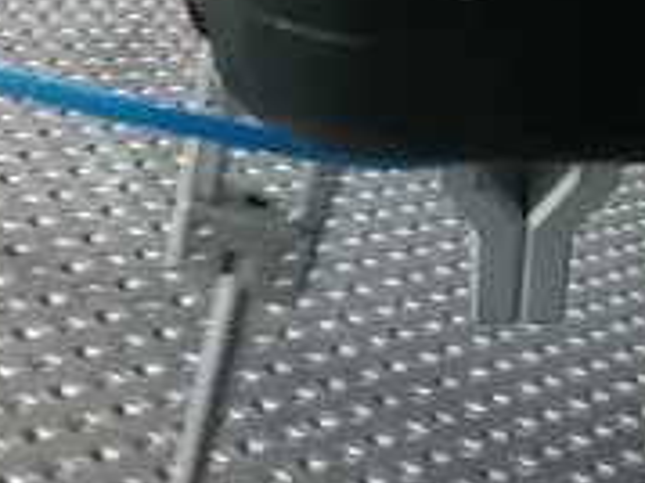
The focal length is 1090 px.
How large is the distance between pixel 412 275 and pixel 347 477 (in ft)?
0.401

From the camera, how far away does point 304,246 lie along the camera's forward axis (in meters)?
0.242

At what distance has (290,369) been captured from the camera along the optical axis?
38.8 cm

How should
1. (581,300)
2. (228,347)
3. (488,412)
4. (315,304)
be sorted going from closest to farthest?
(228,347), (488,412), (315,304), (581,300)

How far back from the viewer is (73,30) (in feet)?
1.823

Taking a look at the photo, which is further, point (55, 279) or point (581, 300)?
point (581, 300)

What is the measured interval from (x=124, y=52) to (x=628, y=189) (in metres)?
0.266

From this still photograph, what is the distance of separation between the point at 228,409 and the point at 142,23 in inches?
10.99

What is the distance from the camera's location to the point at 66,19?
56.1 cm

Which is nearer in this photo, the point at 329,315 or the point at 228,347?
the point at 228,347

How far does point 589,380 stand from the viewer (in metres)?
0.424

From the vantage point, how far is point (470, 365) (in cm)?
41.4

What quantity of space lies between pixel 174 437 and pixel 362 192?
0.589 ft

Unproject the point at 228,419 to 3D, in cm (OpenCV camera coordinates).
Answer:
(-3.0, 5.9, 36.5)

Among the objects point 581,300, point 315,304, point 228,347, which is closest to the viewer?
point 228,347

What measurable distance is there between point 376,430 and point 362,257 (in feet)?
0.327

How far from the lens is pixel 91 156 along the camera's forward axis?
0.467m

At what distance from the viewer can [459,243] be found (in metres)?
0.483

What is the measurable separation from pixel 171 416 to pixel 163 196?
126mm

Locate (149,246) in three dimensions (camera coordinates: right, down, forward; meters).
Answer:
(-0.065, 0.002, 0.426)

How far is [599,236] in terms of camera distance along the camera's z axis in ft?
1.698

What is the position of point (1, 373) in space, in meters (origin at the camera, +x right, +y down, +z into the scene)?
(-0.100, 0.041, 0.358)

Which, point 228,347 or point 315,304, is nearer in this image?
point 228,347
